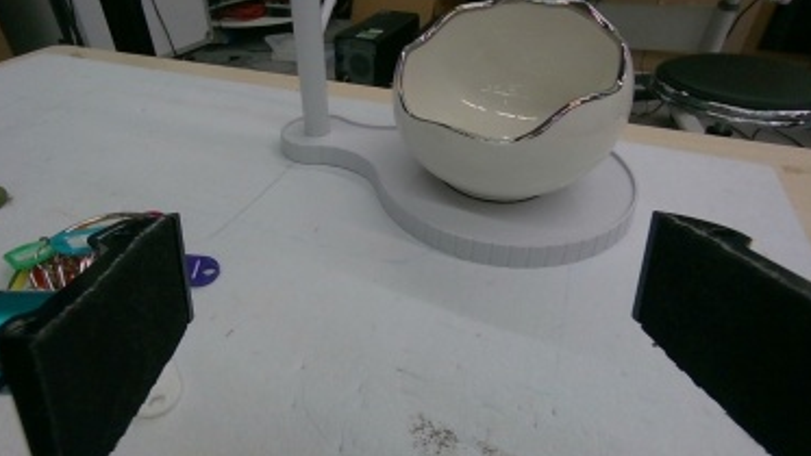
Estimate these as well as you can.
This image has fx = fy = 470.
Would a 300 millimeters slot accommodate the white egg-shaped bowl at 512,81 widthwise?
Yes
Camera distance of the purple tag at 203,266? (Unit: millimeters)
266 millimeters
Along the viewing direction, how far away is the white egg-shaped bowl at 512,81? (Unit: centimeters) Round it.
32 centimeters
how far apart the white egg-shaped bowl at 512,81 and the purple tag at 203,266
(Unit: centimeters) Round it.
23 centimeters
